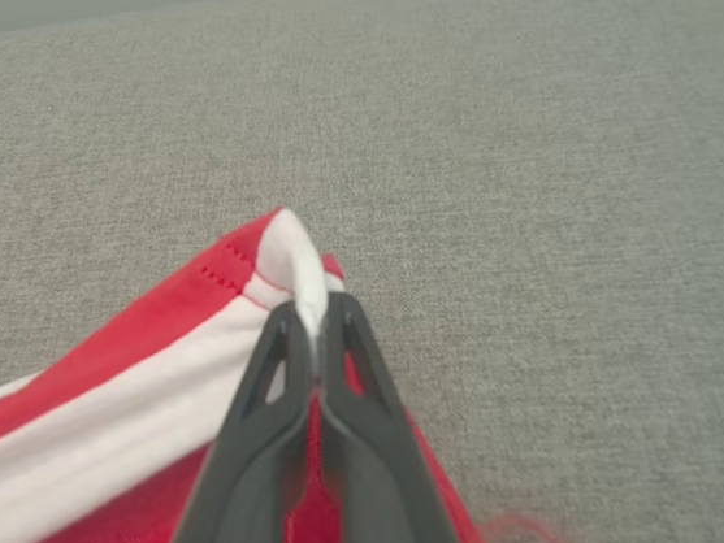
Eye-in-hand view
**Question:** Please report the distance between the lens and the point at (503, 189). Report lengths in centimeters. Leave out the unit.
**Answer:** 15.0

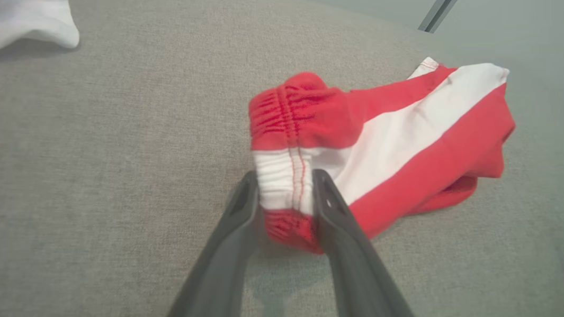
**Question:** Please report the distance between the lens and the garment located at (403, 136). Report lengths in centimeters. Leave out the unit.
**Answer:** 15.5

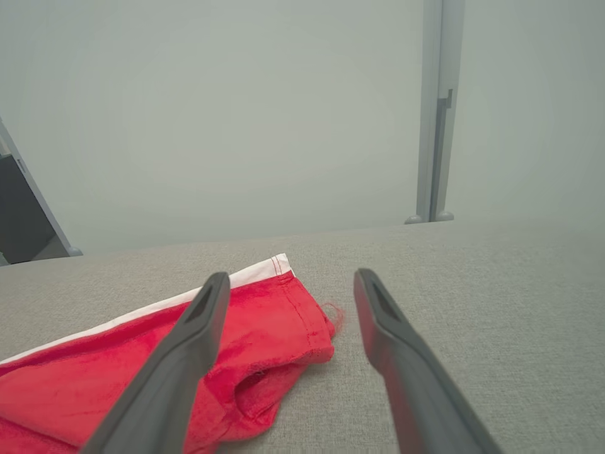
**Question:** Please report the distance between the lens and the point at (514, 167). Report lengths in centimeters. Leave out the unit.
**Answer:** 67.7

